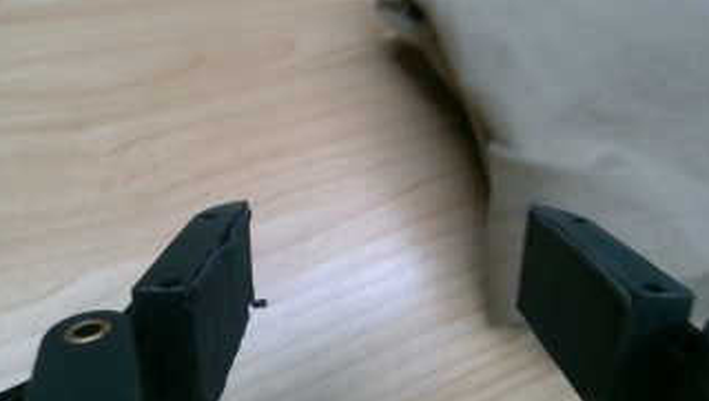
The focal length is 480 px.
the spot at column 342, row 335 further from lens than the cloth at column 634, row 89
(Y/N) N.
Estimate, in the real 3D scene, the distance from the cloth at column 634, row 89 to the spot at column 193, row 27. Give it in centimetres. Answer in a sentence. The direct distance between the cloth at column 634, row 89 and the spot at column 193, row 27 works out to 18 centimetres.
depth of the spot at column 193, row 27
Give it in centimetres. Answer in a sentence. The estimated depth of the spot at column 193, row 27 from the camera is 22 centimetres.
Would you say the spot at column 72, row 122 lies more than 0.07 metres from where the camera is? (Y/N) Y.
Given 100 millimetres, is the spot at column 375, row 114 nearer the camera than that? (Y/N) N.
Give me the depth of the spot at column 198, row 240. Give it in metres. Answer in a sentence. Looking through the camera, the spot at column 198, row 240 is about 0.08 metres away.
